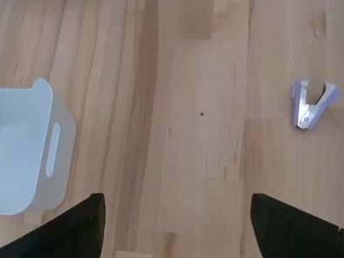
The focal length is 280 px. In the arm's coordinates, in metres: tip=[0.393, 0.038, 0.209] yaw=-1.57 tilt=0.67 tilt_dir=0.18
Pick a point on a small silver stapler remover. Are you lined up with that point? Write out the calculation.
Small silver stapler remover: at (302, 114)
Where the gripper would land if lowered straight down: (193, 235)
Error right in the image ≈ 0.126 m
Error up in the image ≈ 0.127 m
Image right, in the arm's axes = (cos(yaw), sin(yaw)) = (cos(-1.57), sin(-1.57)) = (0.001, -1.000)
Image up, in the arm's axes = (-sin(yaw), cos(yaw)) = (1.000, 0.001)
Move = error right × image right + error up × image up = 0.126 × (0.001, -1.000) + 0.127 × (1.000, 0.001) = (0.127, -0.126) m
Target = tip + move = (0.393, 0.038) + (0.127, -0.126) = (0.520, -0.088) m
Distance to move = √(0.127² + (-0.126)²) = 0.179 m
Lined up (within 0.02 m)? 0.179 ≥ 0.02, so no
